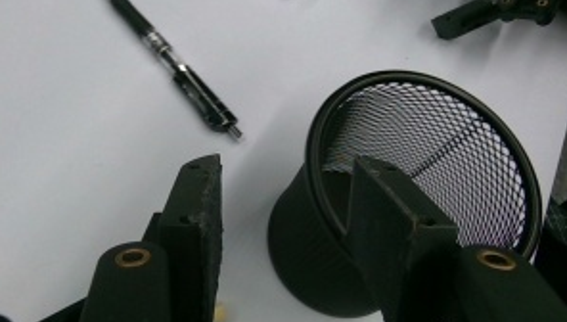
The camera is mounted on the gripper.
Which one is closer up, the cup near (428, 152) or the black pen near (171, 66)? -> The cup.
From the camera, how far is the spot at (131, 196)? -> 22.7 cm.
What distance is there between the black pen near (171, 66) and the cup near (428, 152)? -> 16.1 cm.
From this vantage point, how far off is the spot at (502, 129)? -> 17.7 cm.
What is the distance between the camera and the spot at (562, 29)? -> 36.4 cm.
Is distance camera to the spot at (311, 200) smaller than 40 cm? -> Yes.
